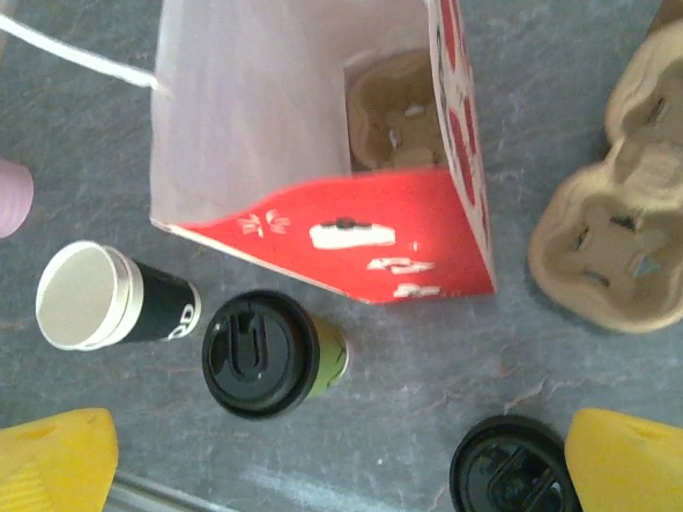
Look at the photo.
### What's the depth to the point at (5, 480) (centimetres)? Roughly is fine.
6 centimetres.

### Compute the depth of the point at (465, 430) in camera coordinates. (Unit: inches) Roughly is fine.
14 inches.

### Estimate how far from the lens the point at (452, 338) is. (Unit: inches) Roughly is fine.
15 inches.

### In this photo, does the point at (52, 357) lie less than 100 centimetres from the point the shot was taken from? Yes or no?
Yes.

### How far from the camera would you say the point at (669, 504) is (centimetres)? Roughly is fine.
7 centimetres.

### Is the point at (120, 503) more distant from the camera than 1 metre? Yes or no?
No.

